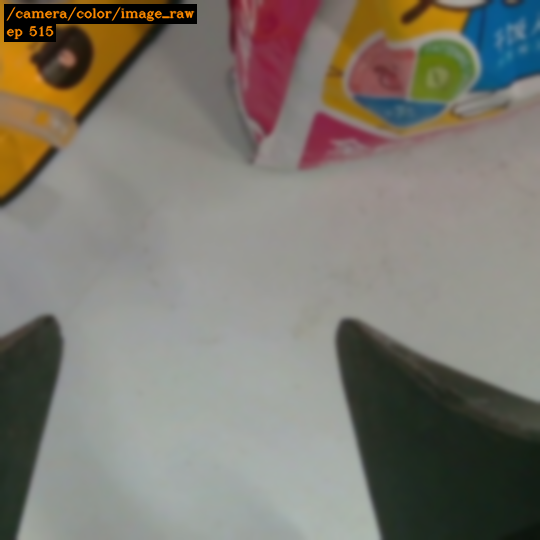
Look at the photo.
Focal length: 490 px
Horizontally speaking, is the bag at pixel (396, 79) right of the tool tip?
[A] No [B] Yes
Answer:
B
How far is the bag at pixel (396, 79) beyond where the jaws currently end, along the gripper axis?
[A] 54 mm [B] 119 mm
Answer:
B
